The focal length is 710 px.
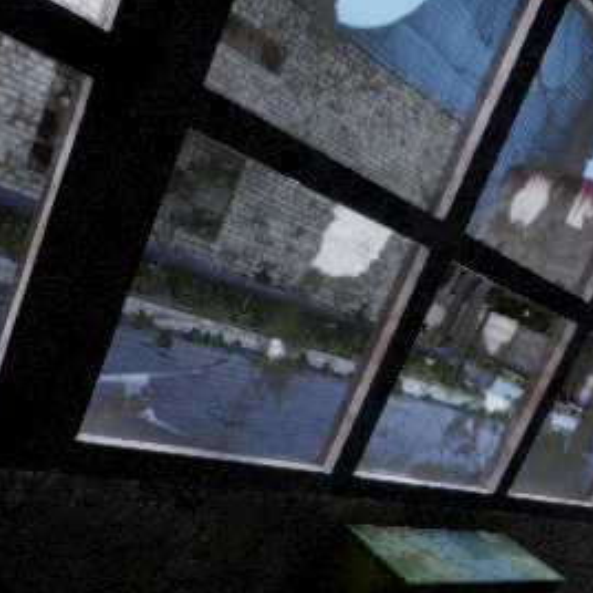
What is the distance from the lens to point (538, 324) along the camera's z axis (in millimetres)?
54071

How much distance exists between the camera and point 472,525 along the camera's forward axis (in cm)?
377

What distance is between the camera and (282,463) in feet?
9.71

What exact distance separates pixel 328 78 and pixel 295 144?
94.2ft

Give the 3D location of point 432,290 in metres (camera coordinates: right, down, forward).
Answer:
(0.61, -0.01, 3.08)

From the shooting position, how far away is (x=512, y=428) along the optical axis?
12.7 ft

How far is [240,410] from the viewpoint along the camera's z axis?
46.0ft

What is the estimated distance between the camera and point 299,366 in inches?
815

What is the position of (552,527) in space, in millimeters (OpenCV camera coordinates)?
(1679, 1513, 4291)

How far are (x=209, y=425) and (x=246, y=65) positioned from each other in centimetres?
1898

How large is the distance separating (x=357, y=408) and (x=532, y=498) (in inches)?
69.0

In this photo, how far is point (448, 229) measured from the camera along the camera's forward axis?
301cm

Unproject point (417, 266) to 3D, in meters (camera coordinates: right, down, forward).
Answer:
(0.53, -0.11, 3.03)

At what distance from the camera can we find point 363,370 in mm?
3102

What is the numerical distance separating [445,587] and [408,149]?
3161 centimetres

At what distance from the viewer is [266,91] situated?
1136 inches
